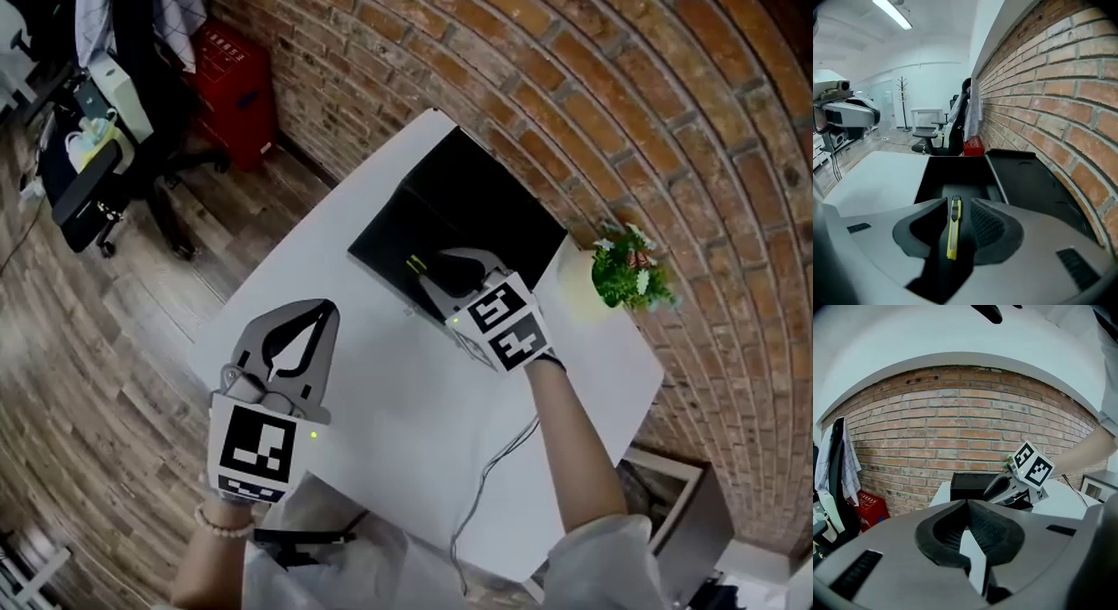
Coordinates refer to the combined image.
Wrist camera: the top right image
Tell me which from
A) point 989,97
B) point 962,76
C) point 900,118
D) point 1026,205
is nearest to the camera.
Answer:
point 1026,205

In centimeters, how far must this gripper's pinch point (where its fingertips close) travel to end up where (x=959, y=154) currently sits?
100.6

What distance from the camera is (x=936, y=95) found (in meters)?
2.39

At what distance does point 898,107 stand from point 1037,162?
3676 millimetres

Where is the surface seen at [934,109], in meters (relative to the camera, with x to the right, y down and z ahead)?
(-0.783, -1.120, 2.140)

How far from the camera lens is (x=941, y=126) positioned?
1.35m

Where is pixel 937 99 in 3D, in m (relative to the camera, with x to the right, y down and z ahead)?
(-0.839, -1.629, 2.454)

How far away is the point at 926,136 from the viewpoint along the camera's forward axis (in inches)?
29.88

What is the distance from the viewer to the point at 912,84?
215.3cm

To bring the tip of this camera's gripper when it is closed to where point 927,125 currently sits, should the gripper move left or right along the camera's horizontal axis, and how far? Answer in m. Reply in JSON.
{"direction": "left", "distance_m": 1.301}

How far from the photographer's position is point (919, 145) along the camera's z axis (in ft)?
3.08

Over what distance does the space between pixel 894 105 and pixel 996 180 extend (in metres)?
3.74

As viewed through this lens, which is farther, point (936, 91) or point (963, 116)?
point (936, 91)

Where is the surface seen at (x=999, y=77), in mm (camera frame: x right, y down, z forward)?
(277, -576, 570)

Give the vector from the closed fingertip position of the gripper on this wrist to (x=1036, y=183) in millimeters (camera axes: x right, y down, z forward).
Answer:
(140, -3, 26)

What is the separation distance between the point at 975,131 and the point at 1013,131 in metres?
0.62

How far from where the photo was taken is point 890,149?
1.62m

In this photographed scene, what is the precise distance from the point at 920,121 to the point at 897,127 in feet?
3.22

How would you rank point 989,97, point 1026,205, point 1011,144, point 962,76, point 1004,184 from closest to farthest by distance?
1. point 1026,205
2. point 1004,184
3. point 1011,144
4. point 989,97
5. point 962,76

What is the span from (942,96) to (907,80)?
4.251ft

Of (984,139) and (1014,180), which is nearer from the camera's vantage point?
(1014,180)

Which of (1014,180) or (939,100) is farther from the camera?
(939,100)

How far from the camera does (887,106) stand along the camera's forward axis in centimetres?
236.2

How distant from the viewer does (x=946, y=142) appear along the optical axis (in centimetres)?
98.4

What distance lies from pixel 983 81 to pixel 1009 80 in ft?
2.79

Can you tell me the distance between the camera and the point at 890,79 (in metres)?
1.94
